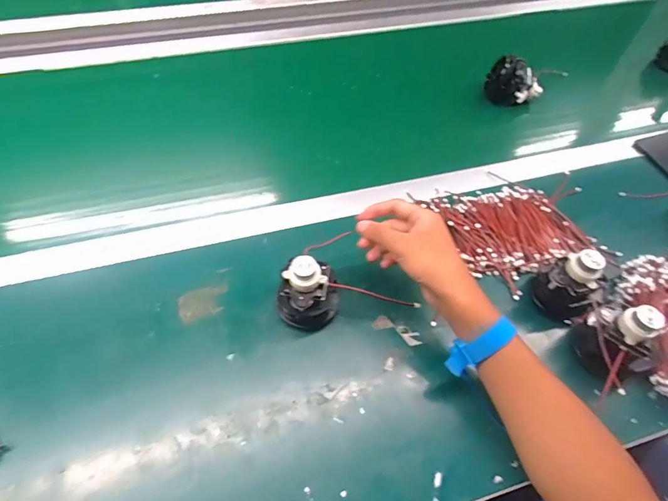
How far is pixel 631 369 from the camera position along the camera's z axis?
40.6cm

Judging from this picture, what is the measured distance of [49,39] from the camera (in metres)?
0.873

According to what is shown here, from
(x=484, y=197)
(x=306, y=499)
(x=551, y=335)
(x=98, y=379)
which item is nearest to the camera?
(x=306, y=499)

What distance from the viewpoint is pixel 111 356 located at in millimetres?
442

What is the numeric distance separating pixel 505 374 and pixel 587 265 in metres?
0.149

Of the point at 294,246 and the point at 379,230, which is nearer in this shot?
the point at 379,230

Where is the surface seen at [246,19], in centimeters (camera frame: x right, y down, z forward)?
(-18.9, -49.8, 88.9)

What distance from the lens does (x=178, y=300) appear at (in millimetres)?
471

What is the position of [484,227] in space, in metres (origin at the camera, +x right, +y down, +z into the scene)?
(0.195, -0.030, 0.535)

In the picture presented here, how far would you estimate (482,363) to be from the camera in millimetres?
386

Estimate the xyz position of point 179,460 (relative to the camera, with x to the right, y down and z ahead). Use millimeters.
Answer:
(-145, 198, 387)

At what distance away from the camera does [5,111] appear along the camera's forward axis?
844 millimetres

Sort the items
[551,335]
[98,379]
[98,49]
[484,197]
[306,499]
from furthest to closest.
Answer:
[98,49] → [484,197] → [551,335] → [98,379] → [306,499]

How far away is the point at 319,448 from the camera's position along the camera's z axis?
396mm

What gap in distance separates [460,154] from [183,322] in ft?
2.272

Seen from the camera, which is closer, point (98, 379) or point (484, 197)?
point (98, 379)

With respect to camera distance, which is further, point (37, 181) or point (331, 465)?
point (37, 181)

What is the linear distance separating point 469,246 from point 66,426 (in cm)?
48.6

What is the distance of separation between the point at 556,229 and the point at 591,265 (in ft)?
0.434

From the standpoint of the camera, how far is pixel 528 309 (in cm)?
48.7

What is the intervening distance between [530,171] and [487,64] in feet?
1.094

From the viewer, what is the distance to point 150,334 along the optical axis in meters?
0.453

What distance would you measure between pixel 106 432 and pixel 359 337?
26.8 centimetres
